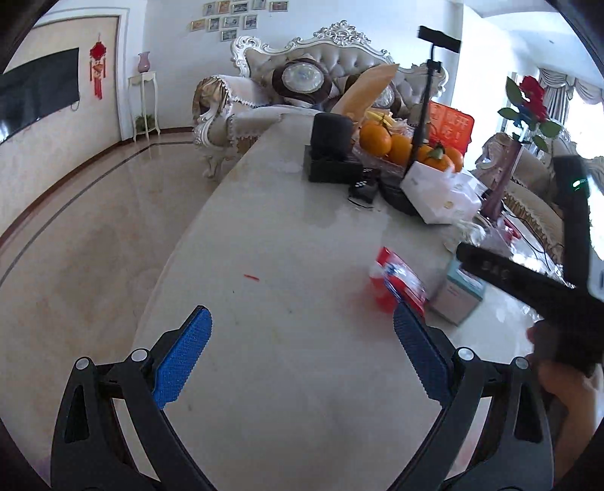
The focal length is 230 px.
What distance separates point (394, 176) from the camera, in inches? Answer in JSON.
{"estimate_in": 16.2}
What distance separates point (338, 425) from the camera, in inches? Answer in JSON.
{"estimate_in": 4.8}
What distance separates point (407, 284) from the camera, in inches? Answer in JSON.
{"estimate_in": 6.8}
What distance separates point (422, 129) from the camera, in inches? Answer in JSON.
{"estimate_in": 12.9}
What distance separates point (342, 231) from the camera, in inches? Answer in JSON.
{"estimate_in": 11.6}
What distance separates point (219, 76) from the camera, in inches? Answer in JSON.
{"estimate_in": 39.6}
